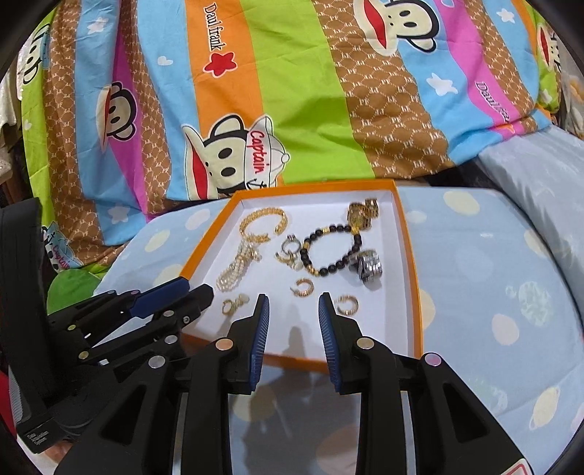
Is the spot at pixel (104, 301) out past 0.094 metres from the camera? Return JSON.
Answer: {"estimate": true}
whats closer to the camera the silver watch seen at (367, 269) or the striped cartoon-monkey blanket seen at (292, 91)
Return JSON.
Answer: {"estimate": "silver watch"}
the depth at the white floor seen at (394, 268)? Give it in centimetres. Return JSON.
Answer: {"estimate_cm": 18.4}
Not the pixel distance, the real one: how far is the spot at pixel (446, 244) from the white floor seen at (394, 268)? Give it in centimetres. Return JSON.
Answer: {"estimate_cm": 6.4}
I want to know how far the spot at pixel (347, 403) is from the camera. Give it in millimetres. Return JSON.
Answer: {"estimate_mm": 117}
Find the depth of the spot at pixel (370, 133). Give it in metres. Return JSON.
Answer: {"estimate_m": 0.319}
